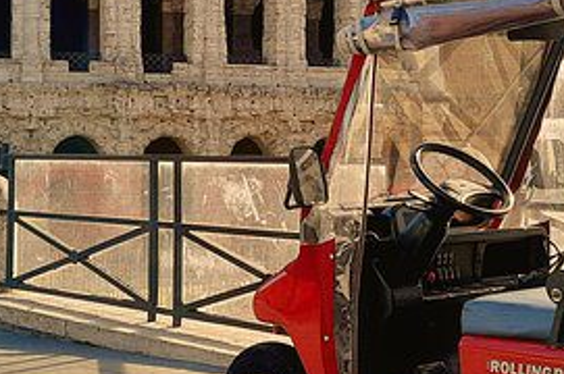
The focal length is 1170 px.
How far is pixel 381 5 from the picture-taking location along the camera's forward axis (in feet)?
16.9

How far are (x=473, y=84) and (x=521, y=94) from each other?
32cm

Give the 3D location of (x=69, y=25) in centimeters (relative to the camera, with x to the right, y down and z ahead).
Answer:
(-718, -545, 3880)

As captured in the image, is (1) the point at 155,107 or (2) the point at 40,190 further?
(1) the point at 155,107

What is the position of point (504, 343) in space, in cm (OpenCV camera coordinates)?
(82, 58, 449)

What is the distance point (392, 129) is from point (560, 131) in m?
1.06

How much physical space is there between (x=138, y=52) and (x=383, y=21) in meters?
30.4

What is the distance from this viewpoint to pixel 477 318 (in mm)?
4598

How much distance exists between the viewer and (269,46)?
37.6m

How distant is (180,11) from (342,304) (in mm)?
33444

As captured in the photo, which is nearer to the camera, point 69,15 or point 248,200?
point 248,200

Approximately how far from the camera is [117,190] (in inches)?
408

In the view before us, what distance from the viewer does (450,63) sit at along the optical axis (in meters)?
5.54

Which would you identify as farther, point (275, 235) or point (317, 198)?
point (275, 235)

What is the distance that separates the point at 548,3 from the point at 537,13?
0.27ft

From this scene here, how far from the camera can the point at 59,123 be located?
1329 inches

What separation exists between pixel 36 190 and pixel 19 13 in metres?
24.0

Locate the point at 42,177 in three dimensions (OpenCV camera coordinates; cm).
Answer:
(-230, -9, 1109)

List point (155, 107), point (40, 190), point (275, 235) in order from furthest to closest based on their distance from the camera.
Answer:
point (155, 107) > point (40, 190) > point (275, 235)

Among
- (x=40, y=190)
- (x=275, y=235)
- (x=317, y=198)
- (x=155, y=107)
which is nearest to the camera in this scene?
(x=317, y=198)

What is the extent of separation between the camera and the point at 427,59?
213 inches

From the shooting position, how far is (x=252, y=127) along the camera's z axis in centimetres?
3626

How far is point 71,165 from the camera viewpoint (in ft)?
35.4
